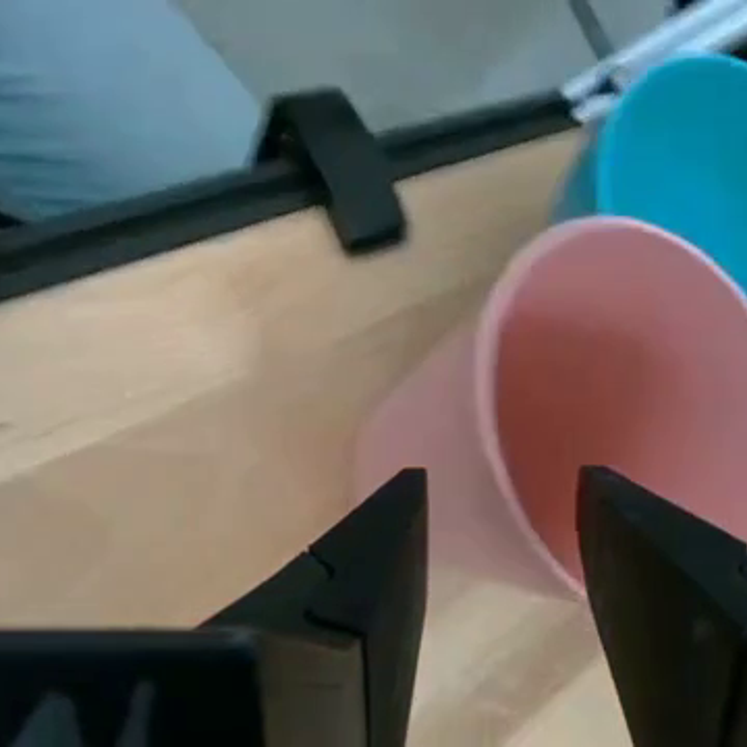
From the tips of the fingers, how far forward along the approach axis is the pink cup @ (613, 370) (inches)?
About 2.7 in along the axis.

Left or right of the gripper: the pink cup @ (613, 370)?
Right, that's it.

